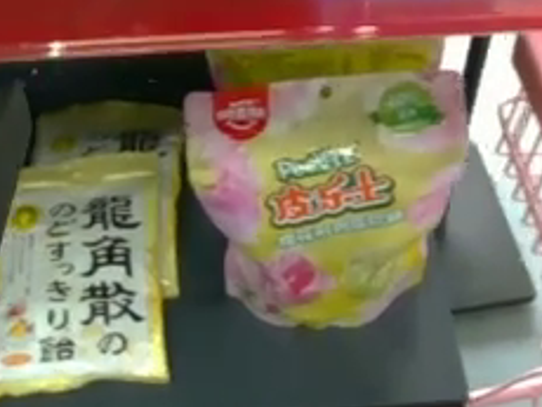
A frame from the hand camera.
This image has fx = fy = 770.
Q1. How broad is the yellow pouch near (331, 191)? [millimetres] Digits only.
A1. 156

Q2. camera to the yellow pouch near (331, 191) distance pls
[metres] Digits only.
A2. 0.480

